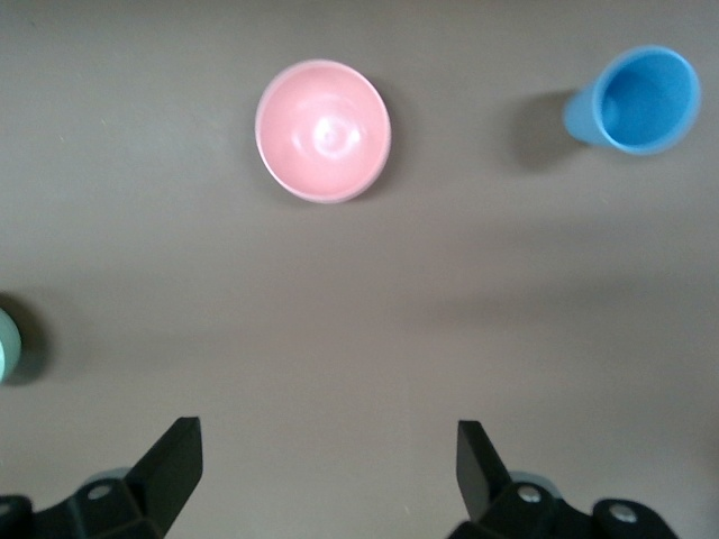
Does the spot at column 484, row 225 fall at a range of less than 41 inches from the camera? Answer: Yes.
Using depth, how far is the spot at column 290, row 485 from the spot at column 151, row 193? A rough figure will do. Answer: About 17 inches.
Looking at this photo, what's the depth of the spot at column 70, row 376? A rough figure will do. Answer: About 23 inches.
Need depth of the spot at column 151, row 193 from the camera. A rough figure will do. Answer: About 20 inches.
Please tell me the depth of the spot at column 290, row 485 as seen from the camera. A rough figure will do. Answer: About 24 inches.
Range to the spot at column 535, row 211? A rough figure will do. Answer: About 19 inches.
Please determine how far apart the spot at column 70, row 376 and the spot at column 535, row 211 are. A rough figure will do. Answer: About 25 inches.
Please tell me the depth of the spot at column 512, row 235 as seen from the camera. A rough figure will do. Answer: About 20 inches.
